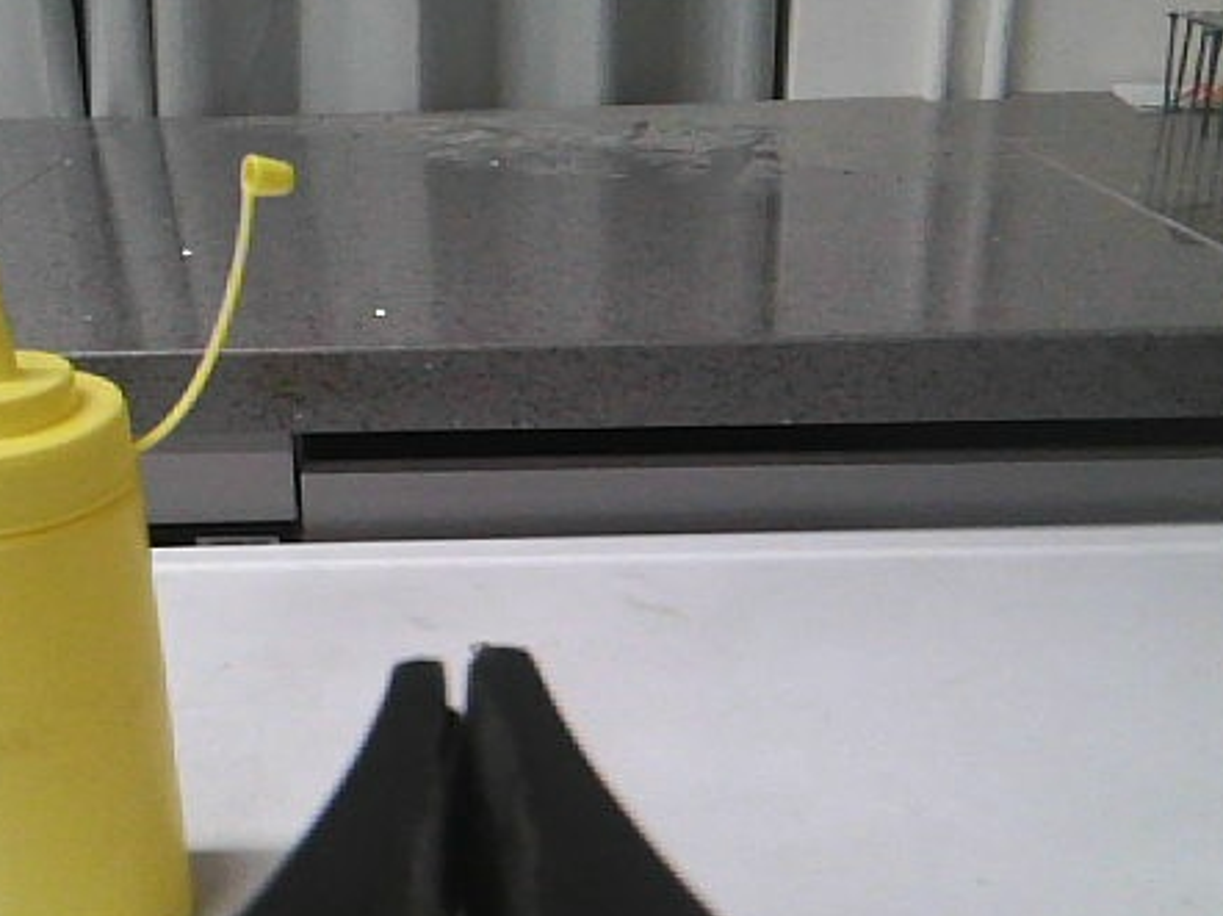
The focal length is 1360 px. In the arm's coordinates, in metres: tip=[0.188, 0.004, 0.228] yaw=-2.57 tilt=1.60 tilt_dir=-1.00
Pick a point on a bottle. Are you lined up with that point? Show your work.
Bottle: at (40, 695)
Spot straight below the gripper: below the image
Offset right in the image ≈ -0.116 m
Offset up in the image ≈ 0.195 m
Image right, in the arm's axes = (cos(yaw), sin(yaw)) = (cos(-2.57), sin(-2.57)) = (-0.841, -0.541)
Image up, in the arm's axes = (-sin(yaw), cos(yaw)) = (0.541, -0.841)
Move = offset right * image right + offset up * image up = -0.116 * (-0.841, -0.541) + 0.195 * (0.541, -0.841) = (0.203, -0.101) m
Goal = tip + move = (0.188, 0.004) + (0.203, -0.101) = (0.391, -0.097) m
Length of the move = sqrt(0.203^2 + (-0.101)^2) = 0.227 m
Lined up (within 0.02 m)? 0.227 >= 0.02, so no
